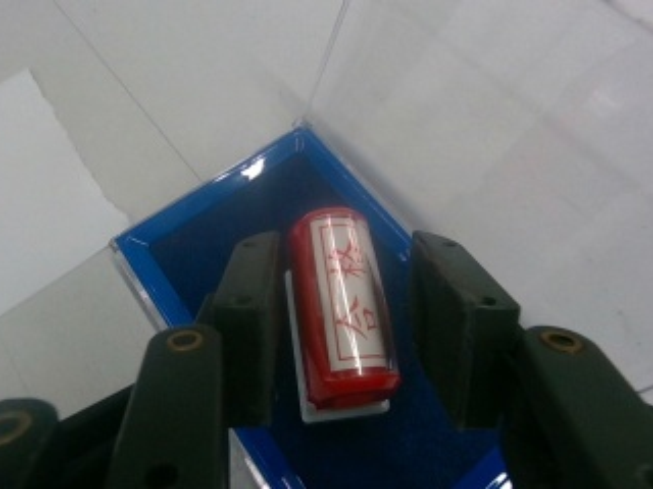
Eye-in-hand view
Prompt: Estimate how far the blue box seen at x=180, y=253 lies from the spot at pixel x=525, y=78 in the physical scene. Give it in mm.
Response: roughly 173mm

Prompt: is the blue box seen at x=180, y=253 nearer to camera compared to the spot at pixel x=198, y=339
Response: no

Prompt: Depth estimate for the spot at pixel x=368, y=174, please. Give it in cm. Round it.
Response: roughly 18cm

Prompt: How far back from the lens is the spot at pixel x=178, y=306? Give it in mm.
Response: roughly 141mm

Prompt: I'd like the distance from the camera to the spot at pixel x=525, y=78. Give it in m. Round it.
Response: roughly 0.21m

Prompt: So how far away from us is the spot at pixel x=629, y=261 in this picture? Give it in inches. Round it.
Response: roughly 7in

